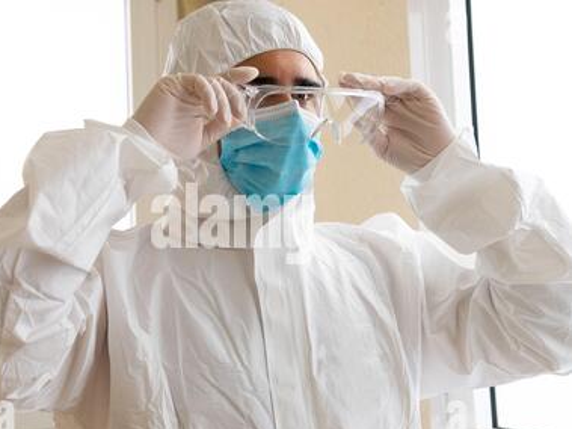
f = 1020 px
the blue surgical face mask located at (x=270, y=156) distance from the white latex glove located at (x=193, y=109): 0.13m
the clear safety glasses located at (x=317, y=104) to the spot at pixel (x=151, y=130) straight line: 0.25m
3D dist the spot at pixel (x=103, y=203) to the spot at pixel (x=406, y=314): 0.48m
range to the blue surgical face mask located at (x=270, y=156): 1.35m
